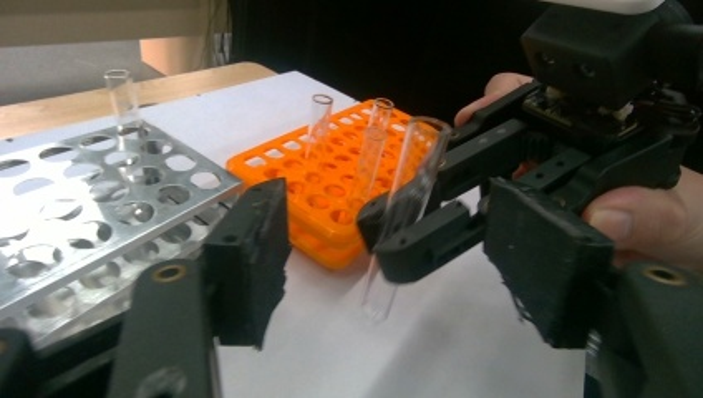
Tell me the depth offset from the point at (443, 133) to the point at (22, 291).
2.3 cm more distance.

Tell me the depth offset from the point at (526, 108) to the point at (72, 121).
22.0 cm more distance.

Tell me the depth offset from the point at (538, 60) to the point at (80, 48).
189.5 cm more distance.

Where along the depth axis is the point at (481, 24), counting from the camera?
It's about 97.9 cm away.

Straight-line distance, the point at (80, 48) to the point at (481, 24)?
I'd say 223.3 cm.

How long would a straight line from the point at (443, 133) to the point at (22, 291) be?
~17.9 cm

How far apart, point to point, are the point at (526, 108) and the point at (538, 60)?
The distance is about 2.2 cm.

